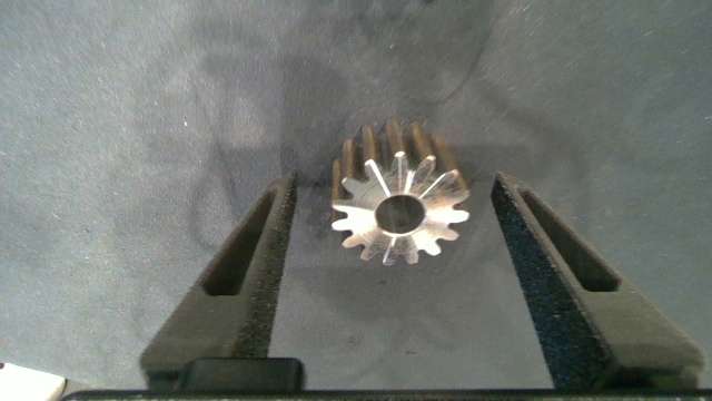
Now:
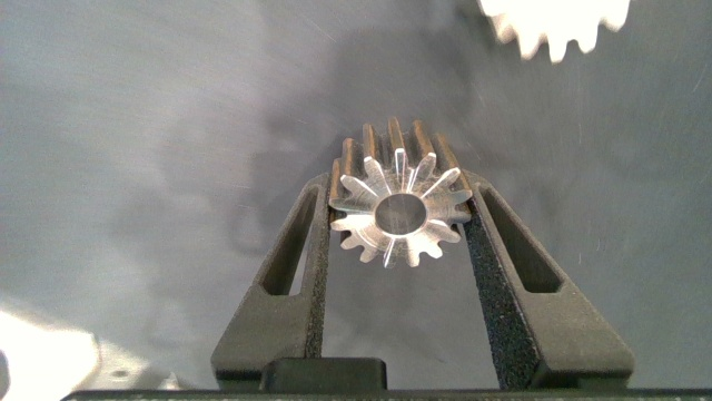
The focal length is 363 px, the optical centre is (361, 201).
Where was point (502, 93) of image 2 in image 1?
[421, 32]
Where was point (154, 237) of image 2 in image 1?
[40, 260]
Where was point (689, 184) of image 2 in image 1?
[690, 126]
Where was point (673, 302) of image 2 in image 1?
[673, 266]
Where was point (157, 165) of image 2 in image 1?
[4, 179]
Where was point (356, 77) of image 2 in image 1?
[216, 35]
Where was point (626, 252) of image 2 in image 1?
[613, 217]
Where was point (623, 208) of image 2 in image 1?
[605, 166]
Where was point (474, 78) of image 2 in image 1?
[378, 16]
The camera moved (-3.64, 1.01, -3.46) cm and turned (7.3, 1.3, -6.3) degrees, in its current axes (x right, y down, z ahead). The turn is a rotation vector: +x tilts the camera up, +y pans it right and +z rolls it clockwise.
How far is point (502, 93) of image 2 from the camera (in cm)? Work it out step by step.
In image 1: (421, 32)
Lens distortion: small
Without the rotation = (421, 32) rotated by (-7.3, -1.3, 6.3) degrees = (425, 92)
Shift in x = 425 − 502 = -77 px
Pixels from centre = 425 − 361 = 64 px
Depth = (focal length × move right − pixels from centre × move ahead) ÷ shift = (363 × (-3.64) − 64 × (-3.46)) ÷ (-77) = (-1321.32 − (-221.44)) ÷ (-77) = -1099.88 ÷ (-77) = 14.3 cm
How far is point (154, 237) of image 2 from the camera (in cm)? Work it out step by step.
In image 1: (40, 260)
Lens distortion: small
Without the rotation = (40, 260) rotated by (-7.3, -1.3, 6.3) degrees = (10, 272)
Shift in x = 10 − 154 = -144 px
Pixels from centre = 10 − 361 = -351 px
Depth = (focal length × move right − pixels from centre × move ahead) ÷ shift = (363 × (-3.64) − (-351) × (-3.46)) ÷ (-144) = (-1321.32 − 1214.46) ÷ (-144) = -2535.78 ÷ (-144) = 17.6 cm
